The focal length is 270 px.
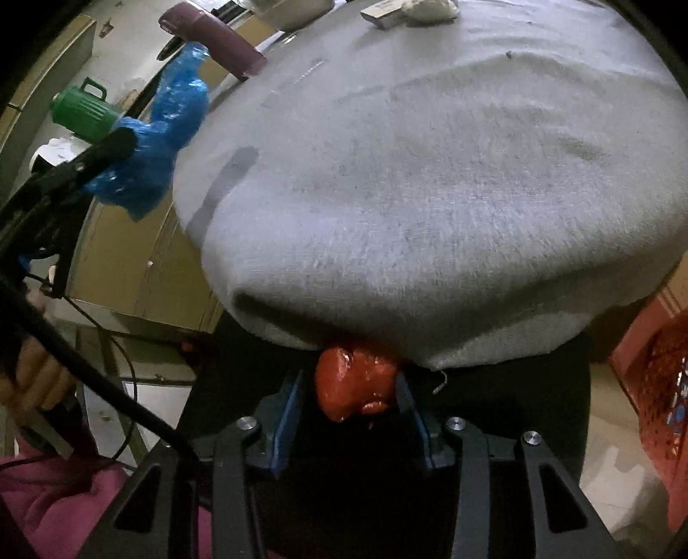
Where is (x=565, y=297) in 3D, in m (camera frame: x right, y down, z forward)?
(0.087, -0.002, 0.080)

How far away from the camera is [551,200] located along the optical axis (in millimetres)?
71

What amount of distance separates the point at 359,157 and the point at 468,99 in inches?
2.70

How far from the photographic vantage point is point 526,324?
0.094 metres

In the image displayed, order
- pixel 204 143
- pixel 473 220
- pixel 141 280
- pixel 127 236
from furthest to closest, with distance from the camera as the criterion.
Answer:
pixel 141 280 > pixel 127 236 > pixel 204 143 > pixel 473 220

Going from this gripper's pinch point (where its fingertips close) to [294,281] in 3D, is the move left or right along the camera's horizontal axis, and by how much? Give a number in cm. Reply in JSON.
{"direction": "left", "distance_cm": 2.6}

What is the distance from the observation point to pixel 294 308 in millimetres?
124

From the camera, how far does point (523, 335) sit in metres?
0.097

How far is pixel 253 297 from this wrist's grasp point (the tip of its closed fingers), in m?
0.065

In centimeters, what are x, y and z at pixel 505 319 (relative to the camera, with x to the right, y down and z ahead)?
(6.4, 0.7, 9.5)

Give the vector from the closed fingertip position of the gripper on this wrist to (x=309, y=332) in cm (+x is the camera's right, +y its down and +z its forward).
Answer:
(-2.1, -2.2, 0.3)

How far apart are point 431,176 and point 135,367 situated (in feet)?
3.121

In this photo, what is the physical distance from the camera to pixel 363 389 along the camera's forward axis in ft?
0.351

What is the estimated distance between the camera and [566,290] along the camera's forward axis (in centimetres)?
7.7

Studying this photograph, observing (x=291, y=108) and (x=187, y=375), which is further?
(x=187, y=375)

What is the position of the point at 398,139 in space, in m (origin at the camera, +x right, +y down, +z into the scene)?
(0.025, -0.081, 0.111)

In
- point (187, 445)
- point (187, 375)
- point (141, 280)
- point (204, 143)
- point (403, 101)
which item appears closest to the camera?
point (187, 445)

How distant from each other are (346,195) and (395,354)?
0.078m

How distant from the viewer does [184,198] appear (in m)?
0.244

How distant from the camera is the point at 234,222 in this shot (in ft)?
0.540

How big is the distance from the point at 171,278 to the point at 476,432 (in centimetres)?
76.0

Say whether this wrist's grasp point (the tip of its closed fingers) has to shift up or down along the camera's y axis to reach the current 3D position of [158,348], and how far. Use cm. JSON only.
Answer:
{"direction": "down", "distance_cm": 14.2}

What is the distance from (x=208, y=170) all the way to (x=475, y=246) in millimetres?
269

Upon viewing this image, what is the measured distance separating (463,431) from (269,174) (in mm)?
179

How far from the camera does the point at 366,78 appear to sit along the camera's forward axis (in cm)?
13.9

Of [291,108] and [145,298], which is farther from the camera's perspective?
[145,298]

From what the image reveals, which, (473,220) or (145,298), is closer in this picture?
(473,220)
